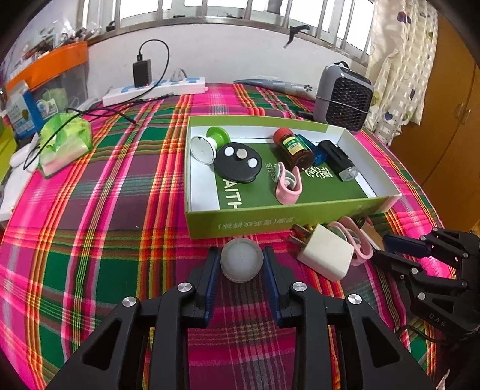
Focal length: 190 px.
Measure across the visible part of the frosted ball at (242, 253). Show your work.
Physical size: about 3.0 cm
Edge pixels: (242, 237), (242, 283)
Apparent size = 283 - 237 = 46 px
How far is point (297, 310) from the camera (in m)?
0.067
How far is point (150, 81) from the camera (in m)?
0.327
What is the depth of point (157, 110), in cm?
28.4
